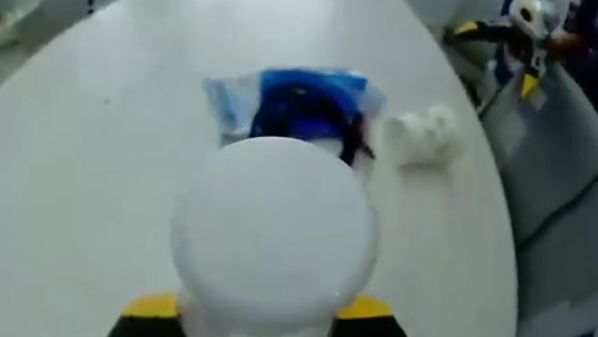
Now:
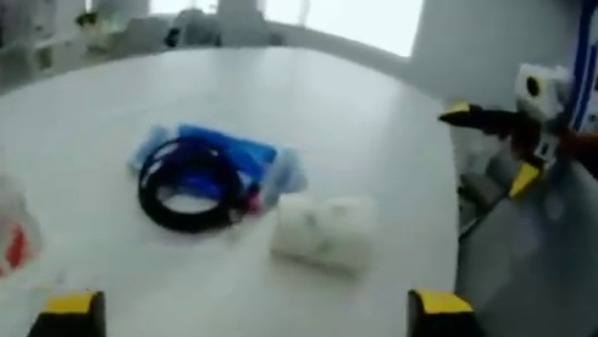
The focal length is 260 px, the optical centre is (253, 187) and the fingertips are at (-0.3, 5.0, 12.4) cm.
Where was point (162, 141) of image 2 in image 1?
[237, 95]
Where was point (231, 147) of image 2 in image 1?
[320, 83]
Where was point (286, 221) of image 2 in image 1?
[415, 140]
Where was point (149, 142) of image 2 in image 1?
[218, 100]
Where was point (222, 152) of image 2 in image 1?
[316, 90]
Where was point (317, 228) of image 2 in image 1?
[435, 138]
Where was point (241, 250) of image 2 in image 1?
[377, 175]
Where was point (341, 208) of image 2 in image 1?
[440, 117]
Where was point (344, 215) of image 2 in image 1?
[444, 122]
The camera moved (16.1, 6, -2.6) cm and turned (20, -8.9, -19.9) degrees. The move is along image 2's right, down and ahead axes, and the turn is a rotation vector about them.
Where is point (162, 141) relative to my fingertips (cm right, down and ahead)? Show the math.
Same point in image 1: (237, 95)
Lens distortion: small
With the camera's turn undone = (237, 95) rotated by (-20, 8.9, 19.9) degrees = (292, 194)
Disparity in x = 292 - 162 = 130 px
Pixels from centre = 292 - 253 = 39 px
Depth = (focal length * move right - pixels from centre * move ahead) / disparity = (260 * 16.1 - 39 * (-2.6)) / 130 = (4186 - (-101.4)) / 130 = 4287.4 / 130 = 33.0 cm
Right of the camera: about -12.1 cm
Down from the camera: about -6.2 cm
From the fingertips = (right, down, depth) - fingertips = (-12.1, -6.2, 33.0) - (-0.3, 5.0, 12.4) = (-11.8, -11.2, 20.6) cm
Between the fingers? no
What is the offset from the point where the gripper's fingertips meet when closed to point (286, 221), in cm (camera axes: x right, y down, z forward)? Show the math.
Same point in image 1: (415, 140)
Lens distortion: too large to triangulate
Depth by eye: about 21.2 cm
Right of the camera = (x - centre x) * depth / focal length = (286 - 253) * 21.2 / 260 = 2.7 cm
Down from the camera = (y - centre y) * depth / focal length = (221 - 187) * 21.2 / 260 = 2.8 cm
From the fingertips = (right, down, depth) - fingertips = (2.7, 2.8, 21.2) - (-0.3, 5.0, 12.4) = (3.0, -2.2, 8.8) cm
Between the fingers? no
